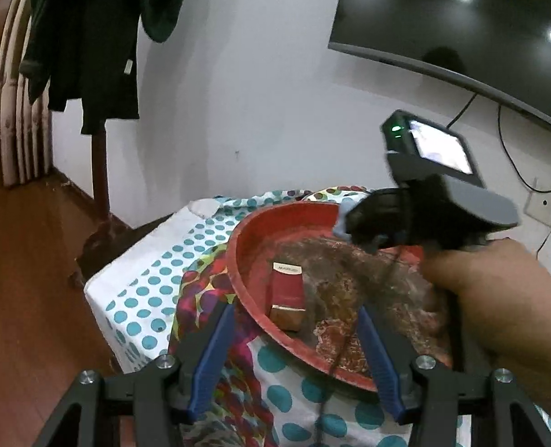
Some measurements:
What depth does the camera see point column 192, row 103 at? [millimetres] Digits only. 815
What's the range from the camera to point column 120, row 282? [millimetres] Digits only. 439
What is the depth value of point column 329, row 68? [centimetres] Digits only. 57.7
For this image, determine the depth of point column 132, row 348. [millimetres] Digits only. 350
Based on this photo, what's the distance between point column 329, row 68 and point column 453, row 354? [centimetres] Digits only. 63.1
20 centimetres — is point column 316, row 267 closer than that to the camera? No
